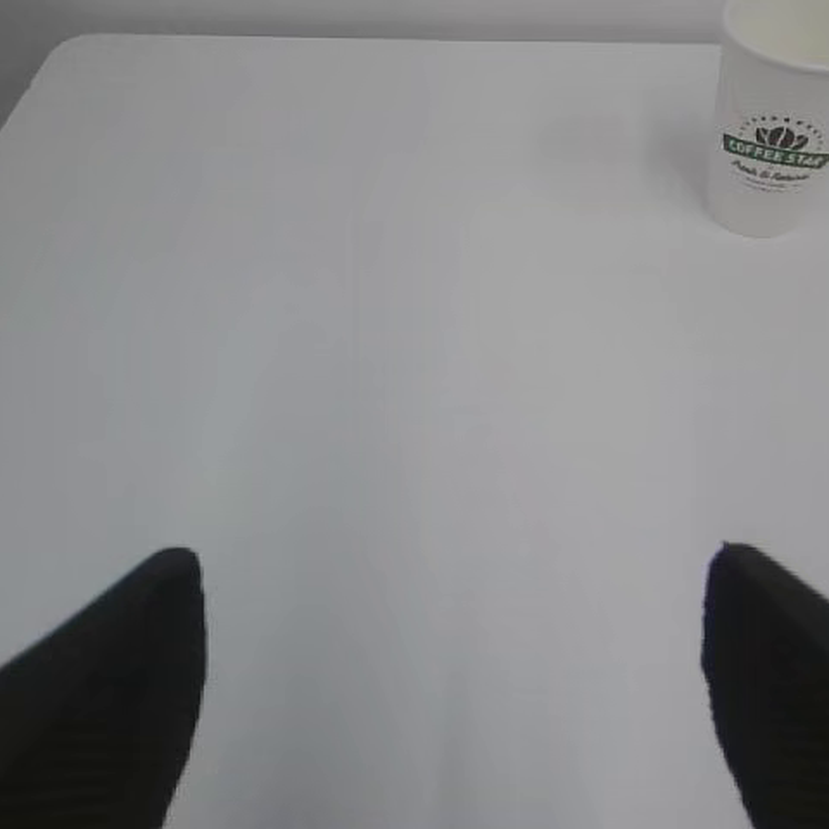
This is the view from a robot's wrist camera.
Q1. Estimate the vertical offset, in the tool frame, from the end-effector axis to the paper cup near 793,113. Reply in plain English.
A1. The up/down move of the end effector in its own frame that lines it up with the paper cup near 793,113 is 4.6 cm up.

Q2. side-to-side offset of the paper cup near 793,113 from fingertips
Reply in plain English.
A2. Taken left-right from the claw, the paper cup near 793,113 is located 17.5 cm to the right.

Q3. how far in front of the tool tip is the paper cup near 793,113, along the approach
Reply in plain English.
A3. Along the tool axis, the paper cup near 793,113 sits beyond the tool tip by 35.7 cm.

